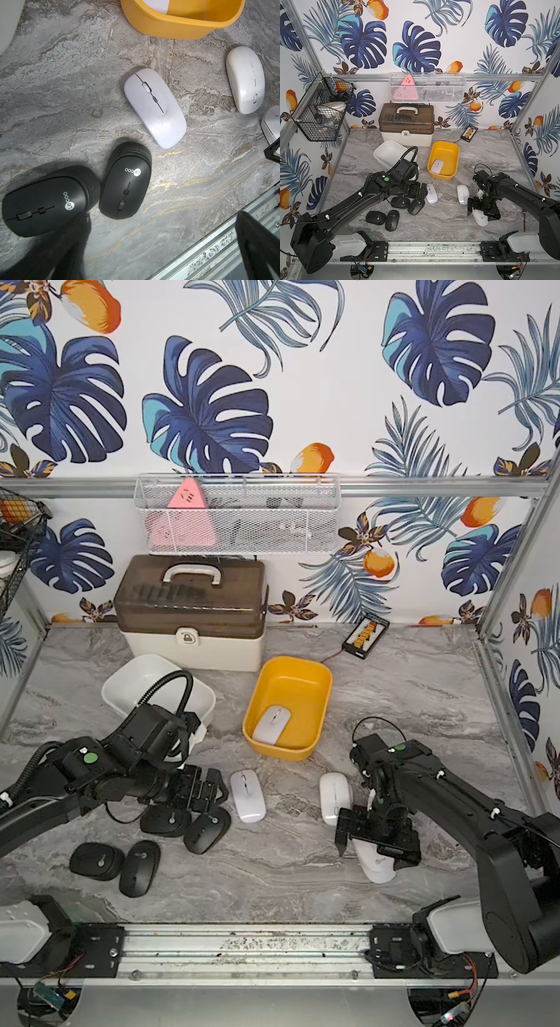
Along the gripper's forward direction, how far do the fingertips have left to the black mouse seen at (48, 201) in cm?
5.7
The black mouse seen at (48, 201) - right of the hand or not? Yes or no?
no
